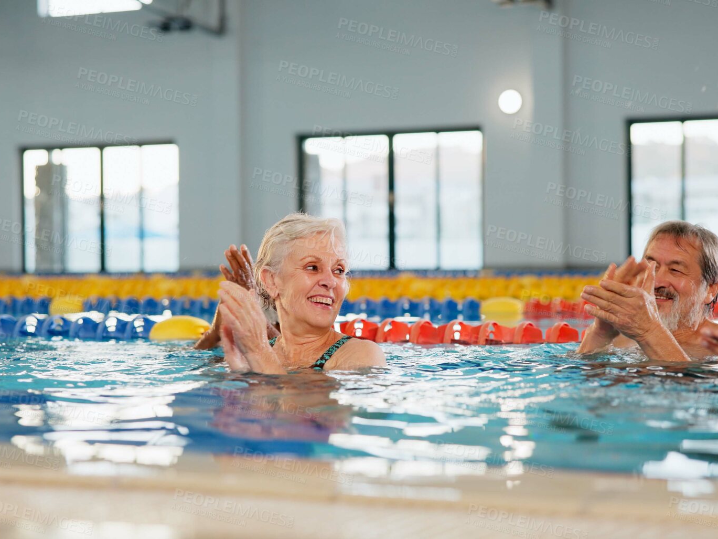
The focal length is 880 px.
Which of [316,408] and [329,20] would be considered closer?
[316,408]

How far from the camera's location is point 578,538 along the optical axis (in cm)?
146

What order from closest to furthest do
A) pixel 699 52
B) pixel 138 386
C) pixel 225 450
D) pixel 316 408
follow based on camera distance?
pixel 225 450 → pixel 316 408 → pixel 138 386 → pixel 699 52

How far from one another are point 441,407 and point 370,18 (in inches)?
496

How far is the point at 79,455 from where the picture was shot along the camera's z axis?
1.84m

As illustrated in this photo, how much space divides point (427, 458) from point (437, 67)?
1277 cm

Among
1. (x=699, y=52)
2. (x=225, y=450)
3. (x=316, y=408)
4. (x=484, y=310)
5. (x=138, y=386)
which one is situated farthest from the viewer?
(x=699, y=52)

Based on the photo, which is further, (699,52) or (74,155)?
(74,155)

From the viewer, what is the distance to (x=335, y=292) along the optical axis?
10.1 feet

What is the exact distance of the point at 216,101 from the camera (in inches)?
578

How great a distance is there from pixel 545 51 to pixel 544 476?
12343 millimetres

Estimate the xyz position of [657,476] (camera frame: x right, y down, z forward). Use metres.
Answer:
(0.58, 0.40, 1.72)

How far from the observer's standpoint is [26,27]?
51.7 ft

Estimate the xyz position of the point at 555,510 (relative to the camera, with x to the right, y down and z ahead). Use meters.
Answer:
(0.33, 0.41, 1.50)

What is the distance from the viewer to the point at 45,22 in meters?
15.7

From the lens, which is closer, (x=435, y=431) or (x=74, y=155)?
(x=435, y=431)

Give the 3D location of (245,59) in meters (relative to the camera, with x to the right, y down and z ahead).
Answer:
(-1.92, -3.56, 14.87)

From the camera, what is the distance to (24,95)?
15.8 metres

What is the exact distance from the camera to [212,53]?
14710mm

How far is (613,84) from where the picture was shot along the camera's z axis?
1337 cm

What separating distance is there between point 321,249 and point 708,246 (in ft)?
4.85

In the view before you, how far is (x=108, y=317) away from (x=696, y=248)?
4411 millimetres

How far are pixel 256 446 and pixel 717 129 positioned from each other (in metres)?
12.8
